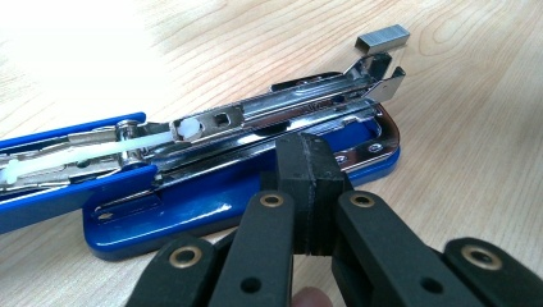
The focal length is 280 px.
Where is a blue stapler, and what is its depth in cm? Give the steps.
Location: (159, 179)
Edge pixels: (193, 114), (220, 229)
Size in pixels = sqrt((220 - 193)**2 + (229 - 114)**2) = 118 px
Actual size ~ 4.3 cm
Depth = focal length * actual size / size in pixels = 280 * 4.3 / 118 = 10.2 cm
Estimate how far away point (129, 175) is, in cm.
8.4
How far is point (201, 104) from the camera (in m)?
0.144
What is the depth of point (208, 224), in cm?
10.1
